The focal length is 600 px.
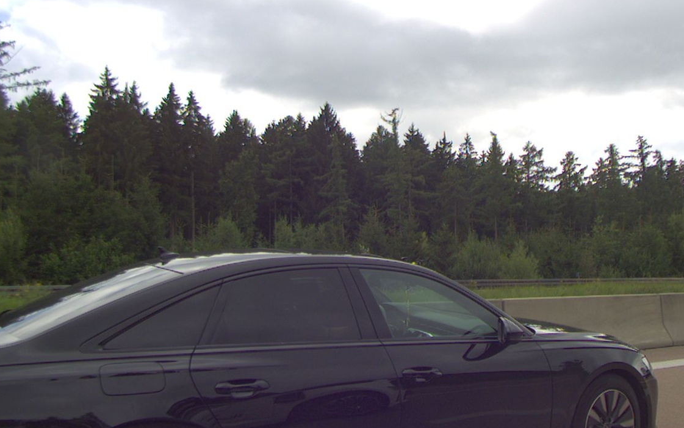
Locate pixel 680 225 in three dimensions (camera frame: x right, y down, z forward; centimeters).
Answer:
(4085, 144, 7080)

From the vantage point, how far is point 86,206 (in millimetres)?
40081

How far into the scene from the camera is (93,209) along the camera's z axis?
130ft

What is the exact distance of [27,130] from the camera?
8169 centimetres

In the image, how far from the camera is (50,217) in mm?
37814

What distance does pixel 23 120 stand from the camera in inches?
3235

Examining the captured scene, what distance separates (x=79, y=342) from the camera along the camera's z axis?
10.6 feet

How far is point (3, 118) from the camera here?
65545 mm

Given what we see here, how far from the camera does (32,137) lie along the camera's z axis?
8127cm

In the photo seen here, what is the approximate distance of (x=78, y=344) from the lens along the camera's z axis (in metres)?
3.04
